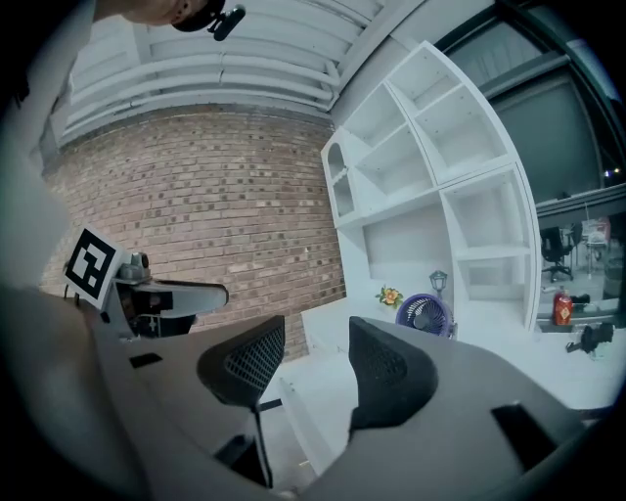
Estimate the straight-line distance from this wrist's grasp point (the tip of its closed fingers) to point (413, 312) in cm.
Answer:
40.4

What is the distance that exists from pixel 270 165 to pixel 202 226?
2.117 ft

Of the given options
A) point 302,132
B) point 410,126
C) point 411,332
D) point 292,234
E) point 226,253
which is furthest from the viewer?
point 302,132

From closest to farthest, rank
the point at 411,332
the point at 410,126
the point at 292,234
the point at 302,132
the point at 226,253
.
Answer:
the point at 411,332, the point at 410,126, the point at 226,253, the point at 292,234, the point at 302,132

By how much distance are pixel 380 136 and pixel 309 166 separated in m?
0.603

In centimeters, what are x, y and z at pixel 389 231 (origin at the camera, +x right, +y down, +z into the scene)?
(52.9, -9.7, 97.4)

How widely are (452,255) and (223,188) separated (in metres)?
1.254

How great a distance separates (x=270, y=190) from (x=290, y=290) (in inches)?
28.23

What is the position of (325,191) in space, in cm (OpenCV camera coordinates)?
(9.1, -45.1, 119.9)

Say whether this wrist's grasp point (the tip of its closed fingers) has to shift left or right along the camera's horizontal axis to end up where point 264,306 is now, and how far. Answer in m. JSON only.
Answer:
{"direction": "left", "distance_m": 0.316}

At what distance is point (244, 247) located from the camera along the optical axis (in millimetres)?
888

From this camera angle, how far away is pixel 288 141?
1.114m

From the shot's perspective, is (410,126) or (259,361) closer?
(259,361)

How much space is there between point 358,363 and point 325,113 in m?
2.028

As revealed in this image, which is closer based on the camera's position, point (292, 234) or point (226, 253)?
point (226, 253)

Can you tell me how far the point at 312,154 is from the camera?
1198 millimetres

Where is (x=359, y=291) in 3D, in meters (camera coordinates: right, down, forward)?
(0.338, 0.344, 1.060)

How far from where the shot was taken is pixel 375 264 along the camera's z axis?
3.686ft

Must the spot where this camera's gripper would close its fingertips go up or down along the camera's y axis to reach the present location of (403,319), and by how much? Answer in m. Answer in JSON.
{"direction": "down", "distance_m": 0.161}

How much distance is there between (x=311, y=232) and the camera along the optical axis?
1.103 m

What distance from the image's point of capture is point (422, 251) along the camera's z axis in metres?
0.776

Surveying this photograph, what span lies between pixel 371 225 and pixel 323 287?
1.987ft

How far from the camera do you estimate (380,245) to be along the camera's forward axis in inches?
41.66

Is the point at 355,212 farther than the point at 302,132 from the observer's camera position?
No

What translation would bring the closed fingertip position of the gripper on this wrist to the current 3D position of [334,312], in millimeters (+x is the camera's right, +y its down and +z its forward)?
(119, 330, 689)

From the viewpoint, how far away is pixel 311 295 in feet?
3.434

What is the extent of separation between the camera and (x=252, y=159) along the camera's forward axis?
0.969 m
